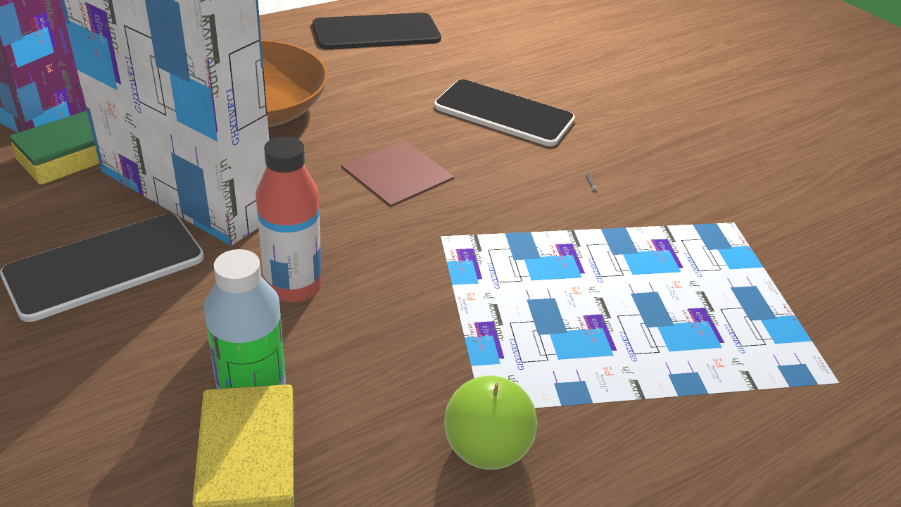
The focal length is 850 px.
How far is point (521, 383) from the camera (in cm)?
66.4
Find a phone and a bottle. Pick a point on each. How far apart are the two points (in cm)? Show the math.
Phone: at (375, 30), depth ≈ 109.3 cm
Bottle: at (288, 222), depth ≈ 66.0 cm
Difference across the image ≈ 26.5 cm
Depth difference = 109.3 - 66.0 = 43.3 cm
Straight-line distance = sqrt(difference across the image^2 + depth difference^2) = sqrt(26.5^2 + 43.3^2) = 50.8 cm
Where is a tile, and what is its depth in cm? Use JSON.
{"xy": [398, 172], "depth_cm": 86.6}
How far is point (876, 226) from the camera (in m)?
0.86
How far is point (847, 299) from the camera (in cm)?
76.8
